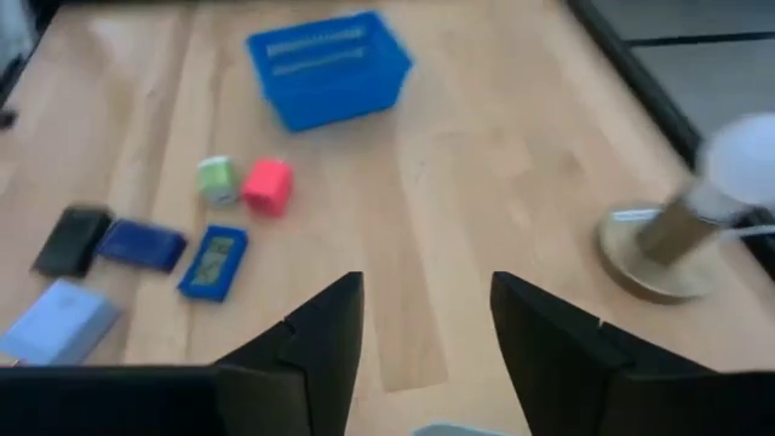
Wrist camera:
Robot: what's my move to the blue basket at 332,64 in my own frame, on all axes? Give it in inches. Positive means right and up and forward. -3.1, 2.6, 16.0
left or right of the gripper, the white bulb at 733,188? right
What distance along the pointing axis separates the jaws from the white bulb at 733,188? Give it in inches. 5.6
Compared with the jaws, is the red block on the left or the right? left
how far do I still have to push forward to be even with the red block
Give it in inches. 9.0
